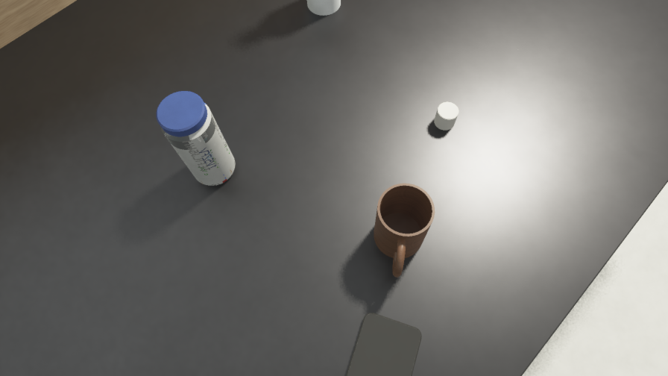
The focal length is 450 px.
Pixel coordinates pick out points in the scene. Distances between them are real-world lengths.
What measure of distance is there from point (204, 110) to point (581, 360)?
1358mm

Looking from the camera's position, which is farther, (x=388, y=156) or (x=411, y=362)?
(x=388, y=156)

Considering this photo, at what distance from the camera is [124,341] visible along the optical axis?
22.30 inches

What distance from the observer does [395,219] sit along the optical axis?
61.7 cm

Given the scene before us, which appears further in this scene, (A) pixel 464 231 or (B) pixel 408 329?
(A) pixel 464 231

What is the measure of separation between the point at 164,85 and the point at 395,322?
520mm

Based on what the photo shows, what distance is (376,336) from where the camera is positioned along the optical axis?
550 mm

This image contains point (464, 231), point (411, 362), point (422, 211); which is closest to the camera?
point (411, 362)

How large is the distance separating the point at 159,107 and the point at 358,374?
0.396 meters

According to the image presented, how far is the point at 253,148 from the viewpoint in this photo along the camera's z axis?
67.7 cm

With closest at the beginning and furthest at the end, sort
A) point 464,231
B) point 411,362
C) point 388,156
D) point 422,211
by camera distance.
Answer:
1. point 411,362
2. point 422,211
3. point 464,231
4. point 388,156

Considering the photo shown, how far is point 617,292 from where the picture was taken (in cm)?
142.5

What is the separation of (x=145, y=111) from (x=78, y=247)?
0.231m

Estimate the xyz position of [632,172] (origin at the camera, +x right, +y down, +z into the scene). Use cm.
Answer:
(42.7, -2.2, 63.9)

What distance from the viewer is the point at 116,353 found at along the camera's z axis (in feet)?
1.838

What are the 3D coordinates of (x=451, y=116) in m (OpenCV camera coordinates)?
(0.172, -0.105, 0.653)

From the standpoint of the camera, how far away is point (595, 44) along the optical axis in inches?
29.04

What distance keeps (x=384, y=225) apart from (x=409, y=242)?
0.043 m

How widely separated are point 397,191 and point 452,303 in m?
0.162

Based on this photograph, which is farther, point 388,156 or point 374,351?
point 388,156

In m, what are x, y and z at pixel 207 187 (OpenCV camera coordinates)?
(-0.185, -0.001, 0.653)

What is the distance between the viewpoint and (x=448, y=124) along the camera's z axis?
66.3 centimetres

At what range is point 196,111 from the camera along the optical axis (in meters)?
0.527
